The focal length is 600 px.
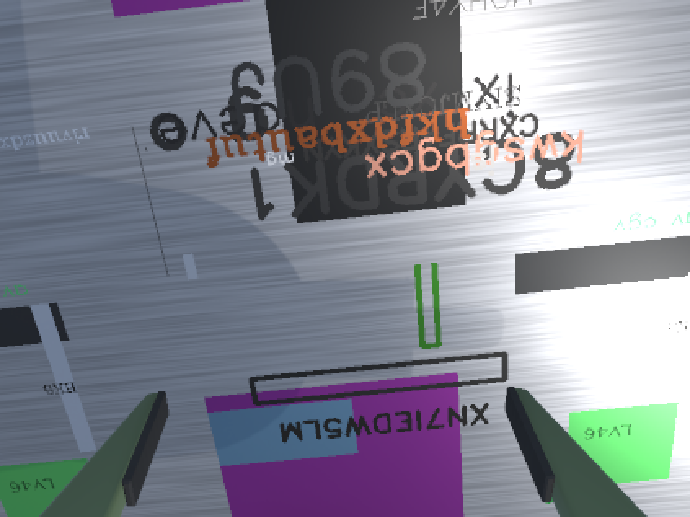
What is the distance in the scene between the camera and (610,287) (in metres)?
0.141

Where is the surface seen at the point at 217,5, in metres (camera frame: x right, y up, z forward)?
(-0.024, 0.048, 0.112)

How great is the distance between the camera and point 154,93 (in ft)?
0.388

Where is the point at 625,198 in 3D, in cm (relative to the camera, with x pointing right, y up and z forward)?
(6.0, 1.3, 13.1)

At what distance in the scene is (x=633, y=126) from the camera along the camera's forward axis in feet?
0.409

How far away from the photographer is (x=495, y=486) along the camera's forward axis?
0.166 metres

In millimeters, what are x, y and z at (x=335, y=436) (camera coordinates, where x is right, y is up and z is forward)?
(-3, -45, 157)

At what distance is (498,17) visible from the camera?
114 mm

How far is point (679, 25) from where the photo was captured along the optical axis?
11.6cm

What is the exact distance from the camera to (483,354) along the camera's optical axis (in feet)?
0.484

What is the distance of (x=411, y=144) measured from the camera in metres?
0.125

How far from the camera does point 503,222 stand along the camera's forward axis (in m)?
0.133
